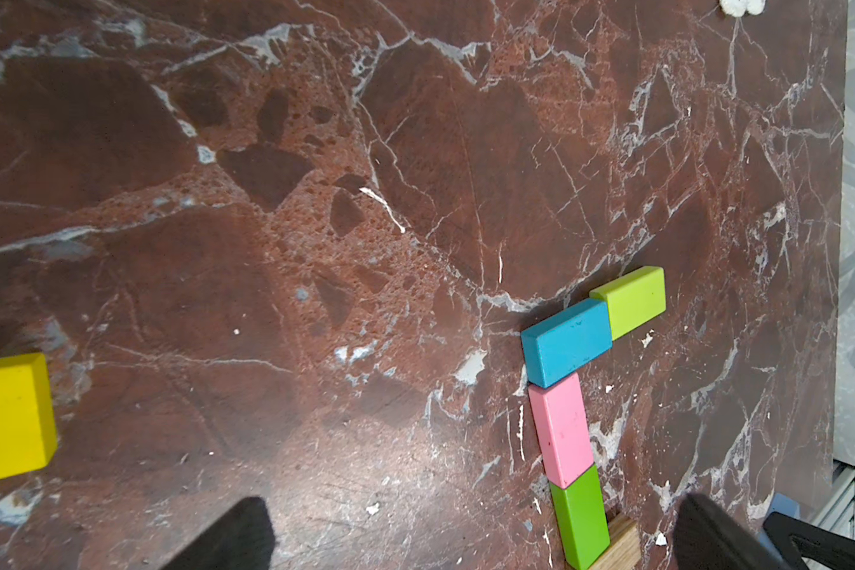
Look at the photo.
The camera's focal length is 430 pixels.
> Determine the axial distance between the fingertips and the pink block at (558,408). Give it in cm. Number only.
12.6
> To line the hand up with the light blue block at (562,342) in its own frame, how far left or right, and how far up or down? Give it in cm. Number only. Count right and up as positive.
5.1, -5.5
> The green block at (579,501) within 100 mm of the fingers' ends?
No.
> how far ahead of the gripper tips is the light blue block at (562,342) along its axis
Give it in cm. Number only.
14.1
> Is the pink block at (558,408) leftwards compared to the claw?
No.
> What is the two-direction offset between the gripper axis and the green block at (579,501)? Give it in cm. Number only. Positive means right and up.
6.6, -14.8
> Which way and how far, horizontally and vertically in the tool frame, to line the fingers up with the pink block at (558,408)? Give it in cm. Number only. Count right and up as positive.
4.9, -8.8
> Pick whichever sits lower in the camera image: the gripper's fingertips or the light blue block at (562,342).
The gripper's fingertips.
